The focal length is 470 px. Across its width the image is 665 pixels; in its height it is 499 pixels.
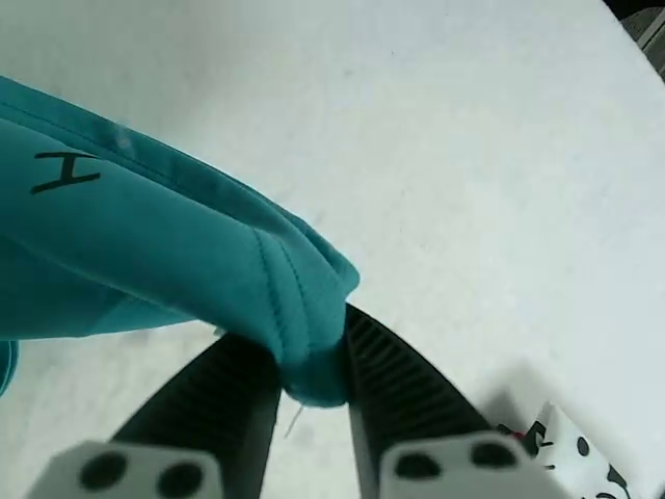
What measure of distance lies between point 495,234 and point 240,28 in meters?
0.181

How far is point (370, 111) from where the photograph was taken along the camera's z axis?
256mm

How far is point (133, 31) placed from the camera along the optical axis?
223mm

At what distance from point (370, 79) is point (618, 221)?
0.611 feet

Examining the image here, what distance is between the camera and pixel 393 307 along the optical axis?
0.877 ft

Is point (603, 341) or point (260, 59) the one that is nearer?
point (260, 59)

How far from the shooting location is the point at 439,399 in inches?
3.72

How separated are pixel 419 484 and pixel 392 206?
0.660 ft

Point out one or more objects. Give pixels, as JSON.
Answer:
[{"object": "fabric", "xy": [147, 251]}]

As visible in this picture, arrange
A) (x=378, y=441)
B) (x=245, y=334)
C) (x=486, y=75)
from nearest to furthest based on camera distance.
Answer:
(x=378, y=441), (x=245, y=334), (x=486, y=75)

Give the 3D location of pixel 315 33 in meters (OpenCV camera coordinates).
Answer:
(-0.014, -0.113, 0.245)

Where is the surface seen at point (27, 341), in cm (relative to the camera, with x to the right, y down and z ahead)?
(-14.7, 4.3, 22.0)

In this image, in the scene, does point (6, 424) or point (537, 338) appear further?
point (537, 338)

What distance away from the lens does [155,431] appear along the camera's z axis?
0.084m

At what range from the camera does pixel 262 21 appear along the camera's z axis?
0.238 m

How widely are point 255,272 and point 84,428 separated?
0.171 m

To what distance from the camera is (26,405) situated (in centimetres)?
22.2

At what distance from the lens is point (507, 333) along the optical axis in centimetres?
28.8
